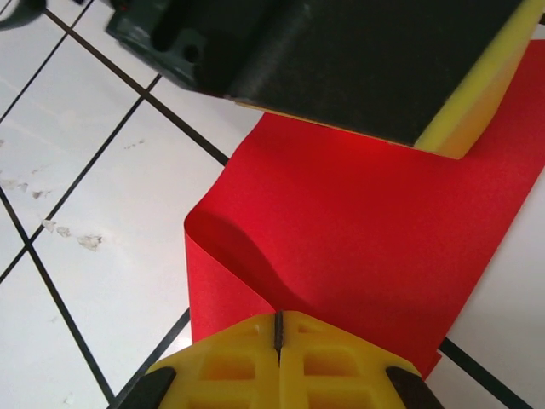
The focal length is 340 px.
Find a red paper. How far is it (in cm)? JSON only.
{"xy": [366, 234], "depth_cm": 10.9}
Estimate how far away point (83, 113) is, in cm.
18.8
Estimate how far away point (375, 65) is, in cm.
5.9
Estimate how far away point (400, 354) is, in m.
0.096
